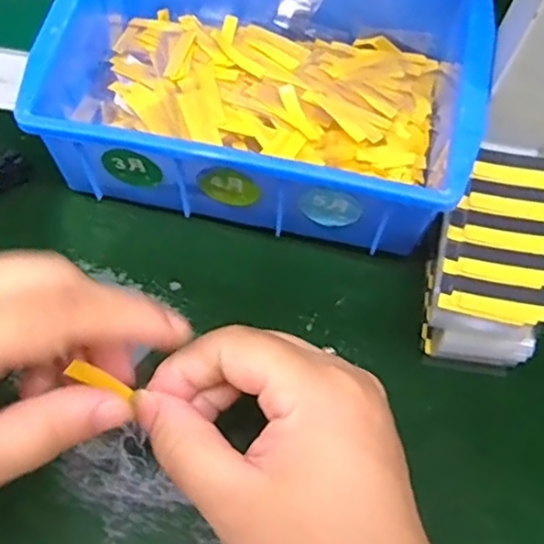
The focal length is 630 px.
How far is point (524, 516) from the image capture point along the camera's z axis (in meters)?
0.27

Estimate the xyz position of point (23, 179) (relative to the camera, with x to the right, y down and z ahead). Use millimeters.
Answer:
(-132, -49, 330)

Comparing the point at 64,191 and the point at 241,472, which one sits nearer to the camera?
the point at 241,472

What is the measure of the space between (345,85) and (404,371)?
0.485 feet

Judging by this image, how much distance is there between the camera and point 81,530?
0.26m

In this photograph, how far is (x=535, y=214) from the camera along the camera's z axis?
0.957 ft

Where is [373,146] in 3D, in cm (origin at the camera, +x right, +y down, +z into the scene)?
(4.9, -6.1, 31.8)

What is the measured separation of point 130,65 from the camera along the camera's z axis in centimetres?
34.1

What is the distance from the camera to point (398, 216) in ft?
0.93

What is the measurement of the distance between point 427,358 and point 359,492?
0.13m

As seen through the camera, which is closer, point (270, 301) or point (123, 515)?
point (123, 515)

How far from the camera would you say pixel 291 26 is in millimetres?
368

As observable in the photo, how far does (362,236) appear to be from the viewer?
1.003 feet

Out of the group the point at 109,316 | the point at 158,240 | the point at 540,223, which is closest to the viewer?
the point at 109,316

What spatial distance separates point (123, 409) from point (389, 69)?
23.4 cm

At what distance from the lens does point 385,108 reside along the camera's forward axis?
0.33 meters

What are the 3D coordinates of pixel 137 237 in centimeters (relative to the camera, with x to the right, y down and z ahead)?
(-6.9, -1.7, 32.1)

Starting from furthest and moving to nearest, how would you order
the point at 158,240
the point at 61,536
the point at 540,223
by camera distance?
the point at 158,240 → the point at 540,223 → the point at 61,536

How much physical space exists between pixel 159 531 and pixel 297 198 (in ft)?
0.52

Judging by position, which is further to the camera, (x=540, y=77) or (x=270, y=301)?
(x=270, y=301)

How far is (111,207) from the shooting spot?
32.7 centimetres

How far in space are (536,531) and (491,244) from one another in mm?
124

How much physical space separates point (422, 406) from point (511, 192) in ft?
0.34
